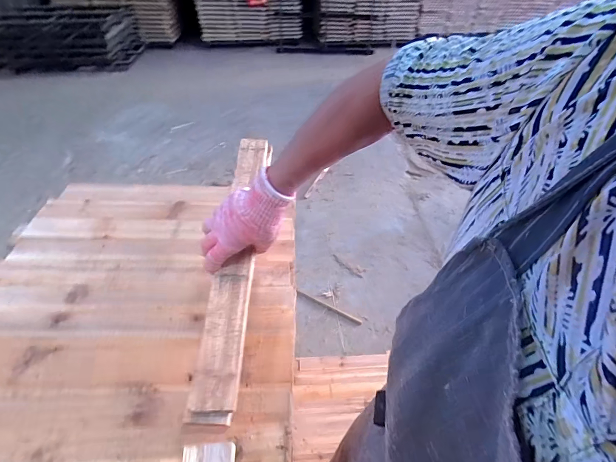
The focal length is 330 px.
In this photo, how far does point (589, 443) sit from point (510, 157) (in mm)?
158

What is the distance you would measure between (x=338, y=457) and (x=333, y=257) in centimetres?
153.4

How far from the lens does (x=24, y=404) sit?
41.8 centimetres

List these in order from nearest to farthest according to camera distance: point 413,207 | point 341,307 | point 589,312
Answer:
point 589,312
point 341,307
point 413,207

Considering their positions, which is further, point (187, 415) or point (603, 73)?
point (187, 415)

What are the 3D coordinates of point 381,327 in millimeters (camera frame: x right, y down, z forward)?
(379, 497, 1726)

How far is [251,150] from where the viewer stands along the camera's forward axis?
647 millimetres

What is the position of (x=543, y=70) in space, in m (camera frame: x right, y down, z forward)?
(0.142, -0.097, 0.201)

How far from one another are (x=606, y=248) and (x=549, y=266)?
0.072 feet

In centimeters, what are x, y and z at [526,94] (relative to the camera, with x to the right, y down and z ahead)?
(13.7, -8.6, 20.9)

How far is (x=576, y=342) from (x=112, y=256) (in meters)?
0.635

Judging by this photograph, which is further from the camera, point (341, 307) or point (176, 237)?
point (341, 307)

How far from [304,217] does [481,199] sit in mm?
1980

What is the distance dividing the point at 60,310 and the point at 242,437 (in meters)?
0.343

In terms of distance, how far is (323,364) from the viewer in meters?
1.314

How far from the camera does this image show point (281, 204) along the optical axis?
1.447ft

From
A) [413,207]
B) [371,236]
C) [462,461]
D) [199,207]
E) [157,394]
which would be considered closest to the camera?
[462,461]

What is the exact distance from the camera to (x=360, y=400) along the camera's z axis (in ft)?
3.943

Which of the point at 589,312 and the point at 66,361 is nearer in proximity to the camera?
the point at 589,312

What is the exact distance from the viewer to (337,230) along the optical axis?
223.4cm

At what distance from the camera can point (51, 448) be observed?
0.387 meters

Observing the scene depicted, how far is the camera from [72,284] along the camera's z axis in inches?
21.28

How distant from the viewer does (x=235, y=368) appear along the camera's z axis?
406 millimetres
